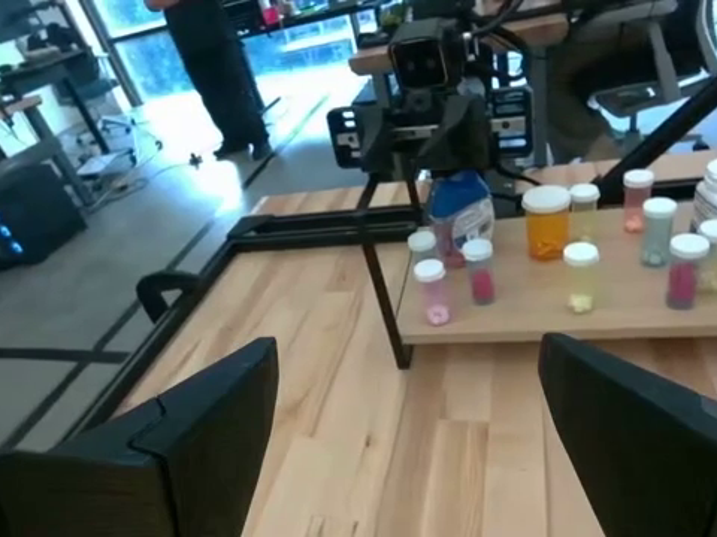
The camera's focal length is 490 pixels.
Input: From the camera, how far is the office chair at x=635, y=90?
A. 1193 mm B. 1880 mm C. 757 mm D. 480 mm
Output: B.
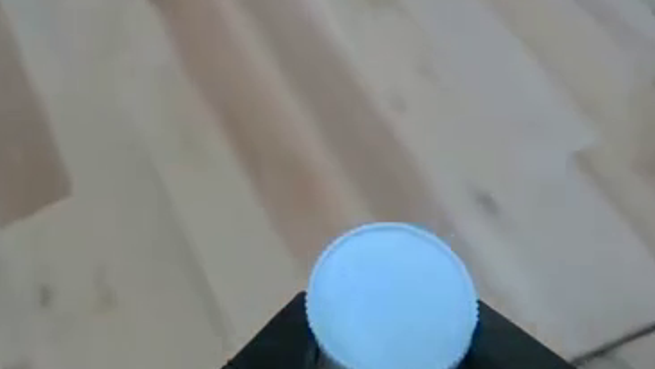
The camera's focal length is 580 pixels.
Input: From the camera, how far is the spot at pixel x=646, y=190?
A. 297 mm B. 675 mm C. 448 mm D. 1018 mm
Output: A.
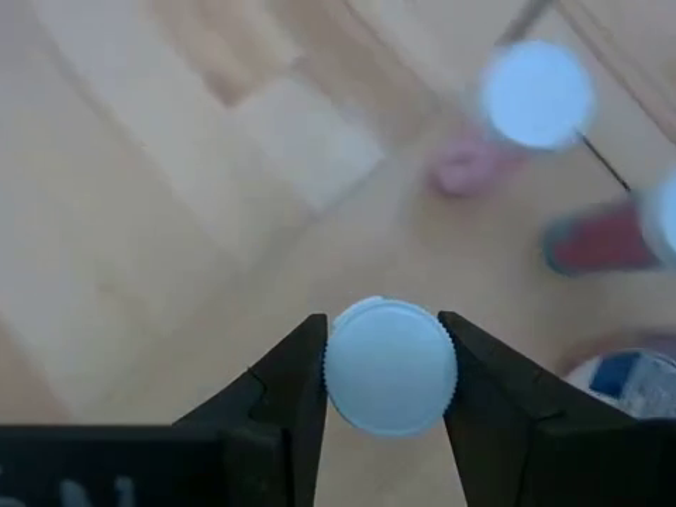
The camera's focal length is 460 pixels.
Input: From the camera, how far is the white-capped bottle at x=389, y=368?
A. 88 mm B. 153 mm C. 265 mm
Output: A.
